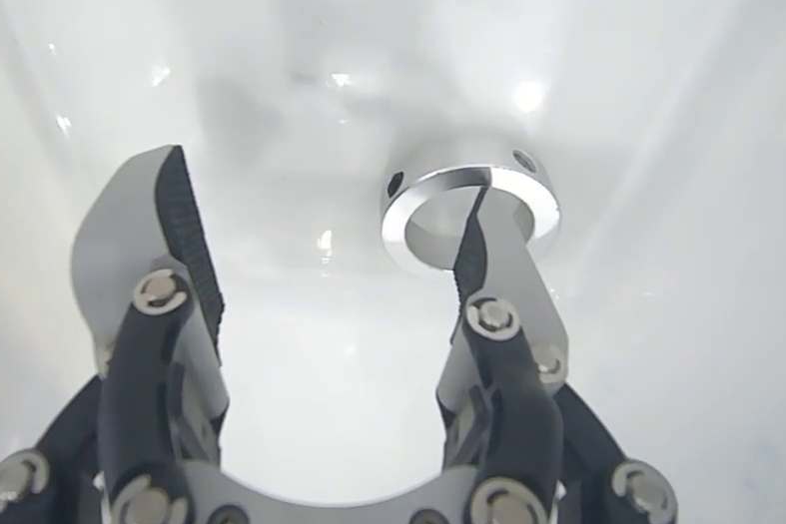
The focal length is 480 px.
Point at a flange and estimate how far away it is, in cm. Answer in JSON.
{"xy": [429, 192], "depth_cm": 12.9}
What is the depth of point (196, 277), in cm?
9.5
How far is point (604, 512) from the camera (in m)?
0.07
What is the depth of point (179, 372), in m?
0.07
